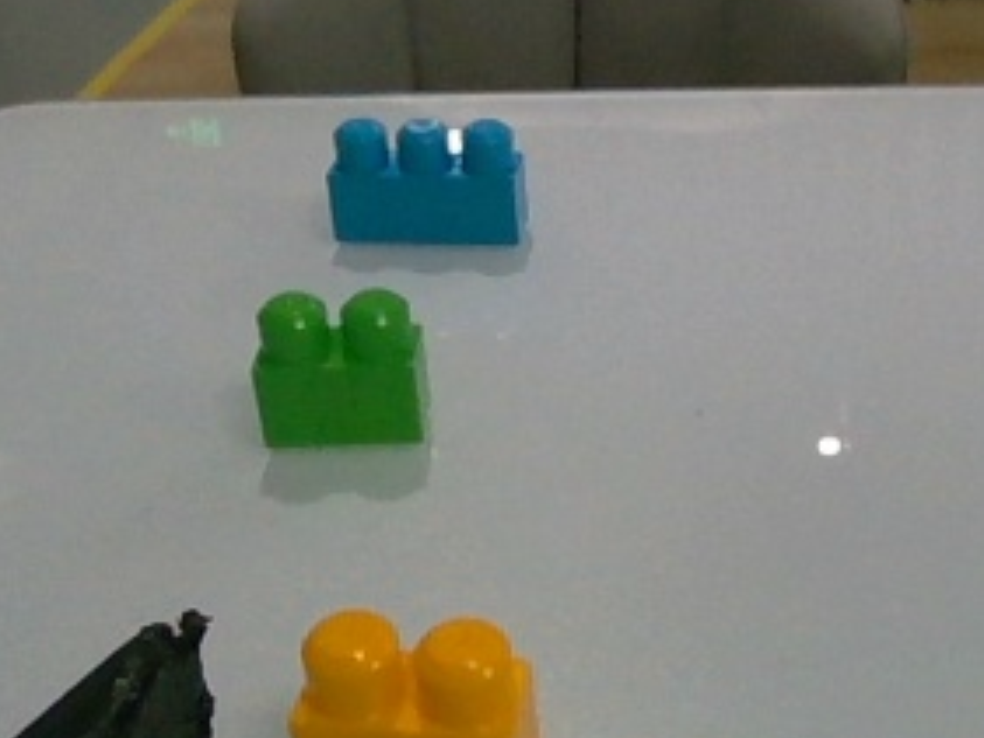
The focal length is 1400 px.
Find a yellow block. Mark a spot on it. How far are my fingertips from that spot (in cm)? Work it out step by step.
Where the fingertips would meet: at (731, 601), depth ≈ 10.2 cm
Yellow block: at (414, 722), depth ≈ 37.7 cm
Ahead = object depth - fingertip depth = 37.7 - 10.2 = 27.5 cm
Right of the fingertips ≈ -6.1 cm
Down from the fingertips ≈ 9.1 cm
Total distance = √(ahead² + right² + down²) = √(27.5² + (-6.1)² + 9.1²) = 29.6 cm
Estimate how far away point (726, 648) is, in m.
0.46
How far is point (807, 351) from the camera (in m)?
0.61
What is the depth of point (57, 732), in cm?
8.5
